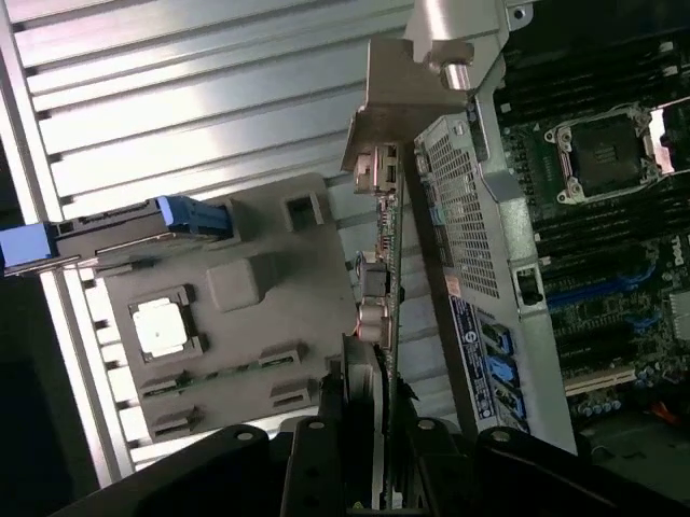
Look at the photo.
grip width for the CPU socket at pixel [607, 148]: 8.2 centimeters
